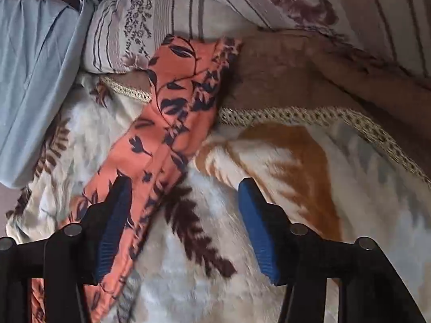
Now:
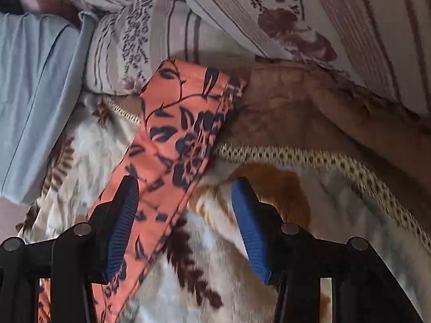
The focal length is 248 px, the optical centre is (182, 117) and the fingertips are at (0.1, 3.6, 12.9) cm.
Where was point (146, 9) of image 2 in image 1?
out of view
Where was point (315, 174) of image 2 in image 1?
[323, 128]
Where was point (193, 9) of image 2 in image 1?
out of view
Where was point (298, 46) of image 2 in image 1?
[301, 12]
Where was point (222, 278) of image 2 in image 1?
[233, 242]
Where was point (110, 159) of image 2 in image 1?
[108, 136]
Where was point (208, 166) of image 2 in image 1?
[213, 129]
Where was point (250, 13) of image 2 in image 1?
out of view
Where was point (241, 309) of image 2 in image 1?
[257, 273]
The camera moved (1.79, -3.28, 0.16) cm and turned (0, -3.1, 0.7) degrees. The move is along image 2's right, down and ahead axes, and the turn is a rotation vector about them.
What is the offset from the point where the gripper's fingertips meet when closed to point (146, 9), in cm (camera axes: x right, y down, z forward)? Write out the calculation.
Match in image 1: out of view, so can't triangulate
Depth by eye: about 29.8 cm
Right of the camera: about -4.6 cm
Down from the camera: about -14.0 cm
From the fingertips = (right, down, depth) - fingertips = (-4.6, -14.0, 29.8) - (0.1, 3.6, 12.9) = (-4.7, -17.6, 16.9) cm
Would the fingertips close on that exact spot? no
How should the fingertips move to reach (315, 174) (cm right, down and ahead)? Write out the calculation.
Match in image 1: (323, 128)
Lens distortion: too large to triangulate
Depth by eye: about 14.7 cm
Right of the camera: about 9.0 cm
Down from the camera: about 3.8 cm
From the fingertips = (right, down, depth) - fingertips = (9.0, 3.8, 14.7) - (0.1, 3.6, 12.9) = (8.9, 0.2, 1.8) cm
Would the fingertips close on that exact spot? no
